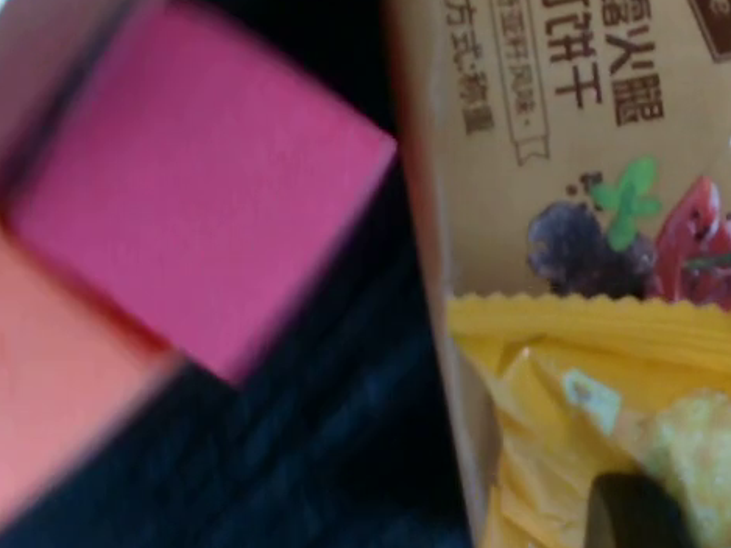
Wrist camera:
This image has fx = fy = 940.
Please tell me the depth of the spot at pixel [530, 254] as seen from the camera.

132 mm.

What's the z-distance of the tan biscuit packet @ [597, 114] from the camera?

128 mm.

How far does the camera sit from the spot at pixel [362, 120]?

119 mm.

Which object, the spot at pixel [363, 424] or the pink cube @ [194, 184], has more distance to the camera?

The spot at pixel [363, 424].

Distance of the spot at pixel [474, 287] from the lens?

134 mm.

Tell me the distance from the viewpoint to the spot at pixel [526, 271].

132 mm.

Now find how far the spot at pixel [474, 287] is from the yellow cracker packet @ [661, 427].

37 mm.

